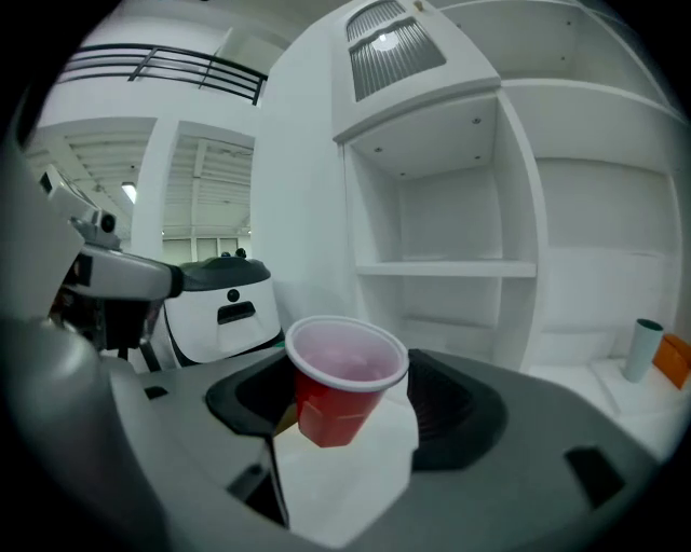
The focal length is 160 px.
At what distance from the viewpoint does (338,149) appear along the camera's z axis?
0.894 ft

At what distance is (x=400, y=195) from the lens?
42.6cm

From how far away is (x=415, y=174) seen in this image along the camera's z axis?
370 mm

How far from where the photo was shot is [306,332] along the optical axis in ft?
0.291

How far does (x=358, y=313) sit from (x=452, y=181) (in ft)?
1.298

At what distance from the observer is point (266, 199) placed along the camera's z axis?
1072 millimetres

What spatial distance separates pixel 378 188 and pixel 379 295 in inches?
9.21

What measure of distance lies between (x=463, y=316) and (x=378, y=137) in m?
0.451

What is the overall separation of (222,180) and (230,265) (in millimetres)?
2749

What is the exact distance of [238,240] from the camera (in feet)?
16.353

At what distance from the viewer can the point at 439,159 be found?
0.949ft

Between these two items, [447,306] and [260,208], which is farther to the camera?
[260,208]

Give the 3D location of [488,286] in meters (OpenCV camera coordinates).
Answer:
(0.340, 0.032, 0.324)

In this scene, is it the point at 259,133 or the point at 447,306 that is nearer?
the point at 447,306

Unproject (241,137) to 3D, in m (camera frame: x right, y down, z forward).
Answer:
(-1.078, -1.372, 1.182)

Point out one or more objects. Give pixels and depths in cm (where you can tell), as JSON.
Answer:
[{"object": "red cup", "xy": [343, 380]}, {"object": "tall white shelf", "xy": [445, 268], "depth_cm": 20.5}]

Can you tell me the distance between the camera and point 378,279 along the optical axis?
335mm

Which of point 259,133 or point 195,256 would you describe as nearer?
point 259,133
